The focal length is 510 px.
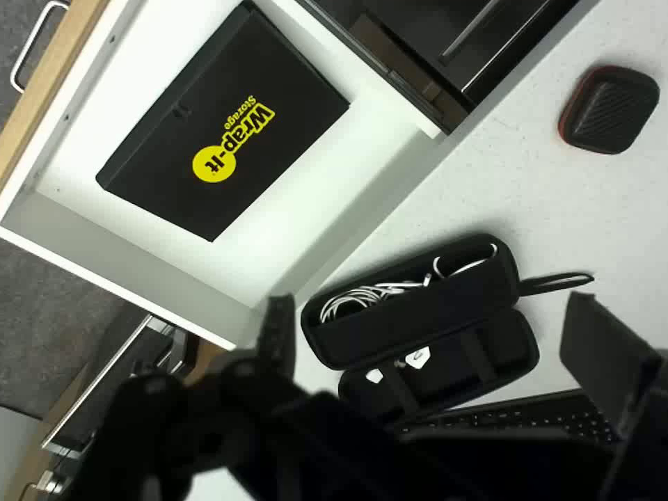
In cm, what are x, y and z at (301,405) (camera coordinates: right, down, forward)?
(-0.6, 2.9, 9.6)

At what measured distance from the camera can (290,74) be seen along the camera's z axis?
21.52 inches

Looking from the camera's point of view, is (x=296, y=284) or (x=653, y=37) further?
(x=296, y=284)

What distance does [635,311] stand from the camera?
62.2 cm

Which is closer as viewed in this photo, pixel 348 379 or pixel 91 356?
pixel 348 379

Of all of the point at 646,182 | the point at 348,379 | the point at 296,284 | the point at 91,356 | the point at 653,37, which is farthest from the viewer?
the point at 91,356

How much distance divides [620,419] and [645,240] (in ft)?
1.668

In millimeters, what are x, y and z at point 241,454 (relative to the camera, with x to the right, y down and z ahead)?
(-21, 46, 116)

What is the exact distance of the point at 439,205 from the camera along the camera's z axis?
1.674ft

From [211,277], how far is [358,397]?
25.9 centimetres

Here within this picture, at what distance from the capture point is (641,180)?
0.515 metres

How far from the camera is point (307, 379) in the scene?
0.647 metres

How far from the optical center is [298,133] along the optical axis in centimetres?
59.7

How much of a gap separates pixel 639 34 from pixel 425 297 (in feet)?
0.982

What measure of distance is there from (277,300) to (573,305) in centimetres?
9.0

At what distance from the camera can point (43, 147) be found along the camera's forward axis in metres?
0.507

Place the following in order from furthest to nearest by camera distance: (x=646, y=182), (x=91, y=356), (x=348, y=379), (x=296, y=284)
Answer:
(x=91, y=356) > (x=296, y=284) > (x=348, y=379) > (x=646, y=182)

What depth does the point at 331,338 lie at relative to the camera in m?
0.554

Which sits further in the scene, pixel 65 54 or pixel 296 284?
pixel 296 284

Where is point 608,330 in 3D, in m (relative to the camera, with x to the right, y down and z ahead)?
(0.073, 0.021, 0.136)

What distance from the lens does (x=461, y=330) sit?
0.550m

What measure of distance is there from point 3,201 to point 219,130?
9.10 inches

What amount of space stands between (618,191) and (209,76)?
16.98 inches
